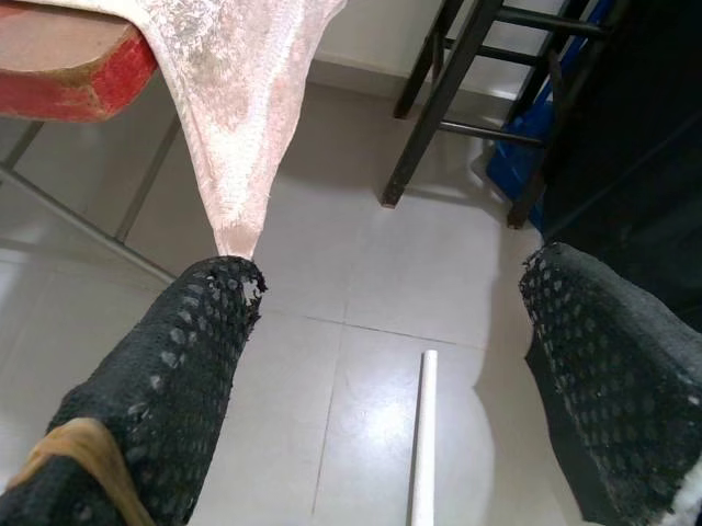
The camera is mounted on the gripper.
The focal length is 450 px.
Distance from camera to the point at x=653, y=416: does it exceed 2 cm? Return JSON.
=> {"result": true}
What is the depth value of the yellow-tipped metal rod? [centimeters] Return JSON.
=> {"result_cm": null}
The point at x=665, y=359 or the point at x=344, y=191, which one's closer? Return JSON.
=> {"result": "point at x=665, y=359"}
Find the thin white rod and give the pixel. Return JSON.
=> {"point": [421, 432]}
